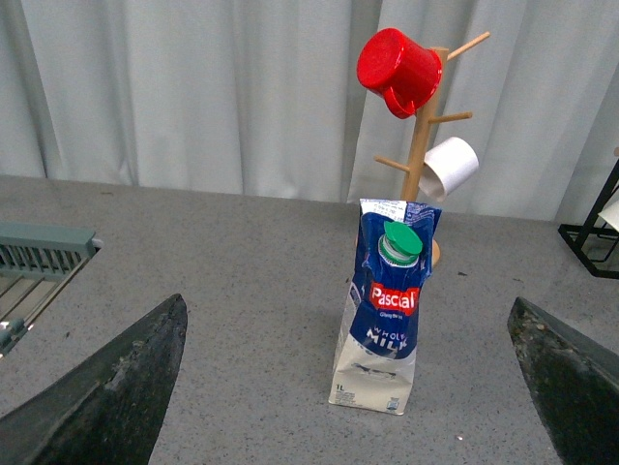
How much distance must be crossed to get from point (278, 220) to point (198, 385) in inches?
13.00

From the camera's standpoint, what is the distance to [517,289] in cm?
54.5

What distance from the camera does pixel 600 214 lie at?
57.7cm

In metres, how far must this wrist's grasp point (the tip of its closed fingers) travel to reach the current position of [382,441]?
0.307

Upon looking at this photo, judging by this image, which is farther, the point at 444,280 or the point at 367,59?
the point at 444,280

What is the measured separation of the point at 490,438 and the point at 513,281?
0.872ft

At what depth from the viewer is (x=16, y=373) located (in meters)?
0.390

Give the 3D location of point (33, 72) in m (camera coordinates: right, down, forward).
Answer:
(-0.466, -0.281, 0.647)

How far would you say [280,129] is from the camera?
2.169ft

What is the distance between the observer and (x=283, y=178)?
0.710 m

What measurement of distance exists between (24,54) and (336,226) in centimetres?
58.9

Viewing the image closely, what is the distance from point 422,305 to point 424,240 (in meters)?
0.245

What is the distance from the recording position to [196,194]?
0.720 metres

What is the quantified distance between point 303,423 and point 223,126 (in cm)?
49.3

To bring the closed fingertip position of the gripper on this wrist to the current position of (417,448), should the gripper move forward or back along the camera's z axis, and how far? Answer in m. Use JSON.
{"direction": "forward", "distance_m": 0.248}

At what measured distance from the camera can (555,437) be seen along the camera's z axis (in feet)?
0.275

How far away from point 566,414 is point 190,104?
0.672 m

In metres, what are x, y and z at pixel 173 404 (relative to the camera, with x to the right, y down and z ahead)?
(-0.131, 0.160, 0.371)

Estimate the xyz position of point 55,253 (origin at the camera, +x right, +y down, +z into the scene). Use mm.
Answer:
(-387, 22, 585)

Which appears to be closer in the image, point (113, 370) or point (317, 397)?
point (113, 370)

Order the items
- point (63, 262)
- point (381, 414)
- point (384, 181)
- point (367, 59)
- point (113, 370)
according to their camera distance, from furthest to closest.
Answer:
1. point (384, 181)
2. point (63, 262)
3. point (367, 59)
4. point (381, 414)
5. point (113, 370)

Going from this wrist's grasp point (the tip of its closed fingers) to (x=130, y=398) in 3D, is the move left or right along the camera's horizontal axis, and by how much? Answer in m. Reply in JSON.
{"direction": "left", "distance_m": 0.044}

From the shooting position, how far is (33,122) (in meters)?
0.697

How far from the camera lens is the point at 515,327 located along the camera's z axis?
3.82 inches

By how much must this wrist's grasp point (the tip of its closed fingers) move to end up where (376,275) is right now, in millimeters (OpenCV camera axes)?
(39, 8, 179)

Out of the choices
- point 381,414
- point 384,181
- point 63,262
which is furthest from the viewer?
point 384,181

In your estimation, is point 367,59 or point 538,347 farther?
point 367,59
